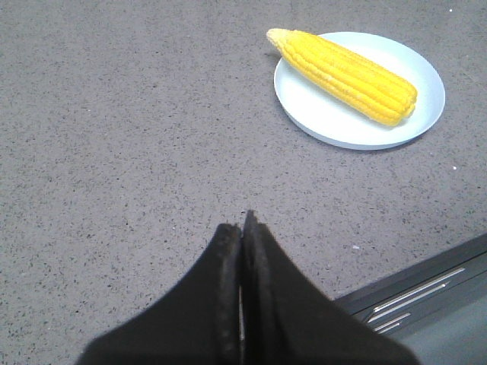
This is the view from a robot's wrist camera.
If the robot shifts sideways to the camera's left, does it go toward or away from the corn?
Answer:
away from
If this photo were mirrored left to right, would the corn end up on the left half?
Answer:
yes
